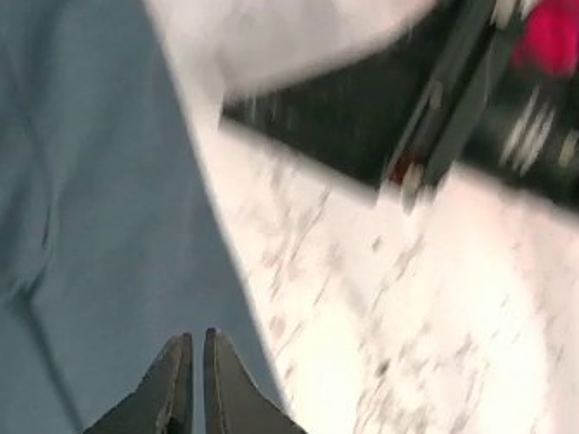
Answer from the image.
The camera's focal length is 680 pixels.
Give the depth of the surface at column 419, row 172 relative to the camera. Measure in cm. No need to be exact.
30 cm
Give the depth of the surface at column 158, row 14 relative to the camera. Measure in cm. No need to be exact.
37 cm
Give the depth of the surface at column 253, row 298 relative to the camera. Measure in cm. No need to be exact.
40 cm
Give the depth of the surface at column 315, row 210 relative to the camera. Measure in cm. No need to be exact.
43 cm
